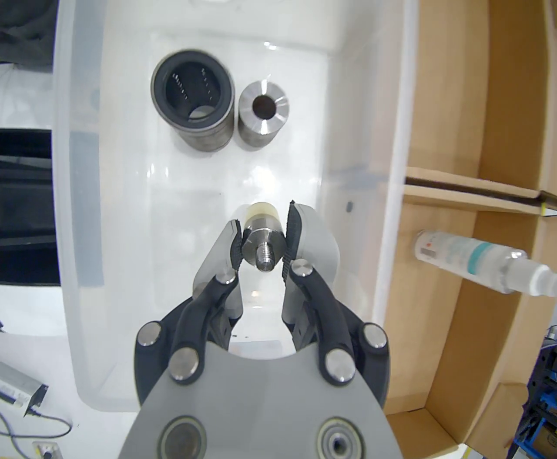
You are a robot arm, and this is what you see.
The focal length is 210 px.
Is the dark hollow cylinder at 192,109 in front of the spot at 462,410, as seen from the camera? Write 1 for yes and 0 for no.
1
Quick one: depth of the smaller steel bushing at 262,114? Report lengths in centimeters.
17 cm
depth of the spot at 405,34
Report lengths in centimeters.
12 cm
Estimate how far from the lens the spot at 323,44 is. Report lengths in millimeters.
193 mm
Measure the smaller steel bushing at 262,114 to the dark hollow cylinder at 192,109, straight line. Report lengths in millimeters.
71 mm
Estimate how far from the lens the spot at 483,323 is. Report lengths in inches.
10 in
